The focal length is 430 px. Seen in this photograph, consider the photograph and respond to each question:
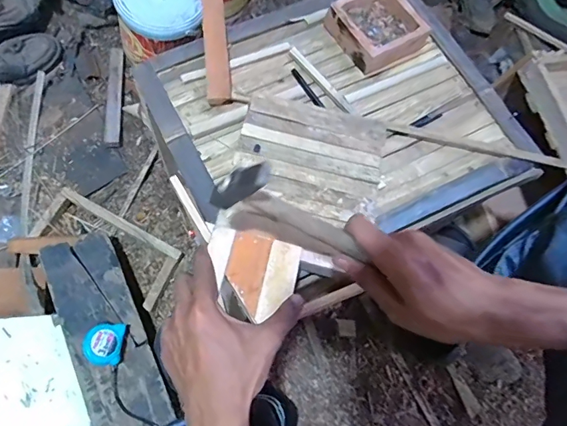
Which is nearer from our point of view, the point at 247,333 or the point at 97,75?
the point at 247,333

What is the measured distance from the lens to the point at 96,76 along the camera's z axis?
0.905 m

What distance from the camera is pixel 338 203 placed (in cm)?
44.4

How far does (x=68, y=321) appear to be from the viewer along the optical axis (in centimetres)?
64.1

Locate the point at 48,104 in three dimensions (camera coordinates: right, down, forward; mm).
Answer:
(-500, -229, 839)

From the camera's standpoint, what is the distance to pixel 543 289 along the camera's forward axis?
0.331 m

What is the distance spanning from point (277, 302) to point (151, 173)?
539 mm

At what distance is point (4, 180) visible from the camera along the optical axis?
2.540ft

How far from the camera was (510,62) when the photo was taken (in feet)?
3.511

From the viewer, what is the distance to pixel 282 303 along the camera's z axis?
393 mm

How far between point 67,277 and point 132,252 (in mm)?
139

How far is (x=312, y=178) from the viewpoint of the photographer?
17.71 inches

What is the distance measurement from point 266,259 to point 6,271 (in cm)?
53.8

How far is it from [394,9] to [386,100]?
132mm

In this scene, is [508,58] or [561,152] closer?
[561,152]

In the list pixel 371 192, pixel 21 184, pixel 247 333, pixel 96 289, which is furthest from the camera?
pixel 21 184

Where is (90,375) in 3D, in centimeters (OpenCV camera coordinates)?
(-29.3, 24.5, 62.7)

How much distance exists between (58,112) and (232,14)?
1.534ft

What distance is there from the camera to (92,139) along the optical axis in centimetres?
83.8

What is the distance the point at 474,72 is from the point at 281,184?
32.5cm

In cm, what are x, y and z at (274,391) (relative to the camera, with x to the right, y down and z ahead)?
(-1.9, 30.5, 75.6)

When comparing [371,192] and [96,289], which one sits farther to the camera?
[96,289]

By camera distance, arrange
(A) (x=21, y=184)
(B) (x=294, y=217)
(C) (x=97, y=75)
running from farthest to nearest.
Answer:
(C) (x=97, y=75) > (A) (x=21, y=184) > (B) (x=294, y=217)
